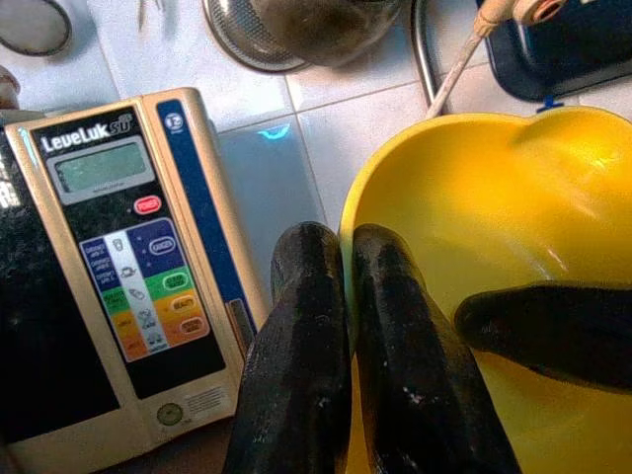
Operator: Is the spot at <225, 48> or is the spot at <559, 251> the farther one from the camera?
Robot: Of the spot at <225, 48> and the spot at <559, 251>, the more remote from the camera is the spot at <225, 48>.
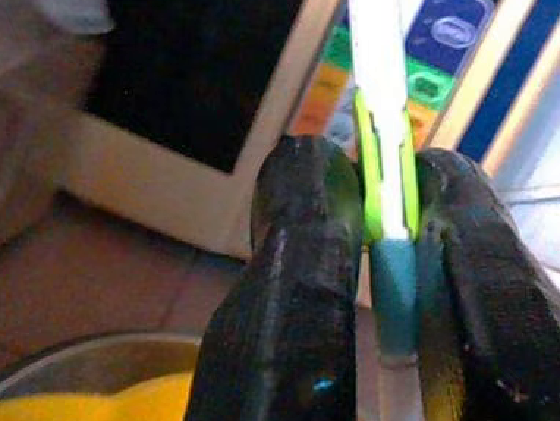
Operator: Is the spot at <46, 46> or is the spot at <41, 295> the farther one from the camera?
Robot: Of the spot at <46, 46> and the spot at <41, 295>, the more remote from the camera is the spot at <41, 295>.
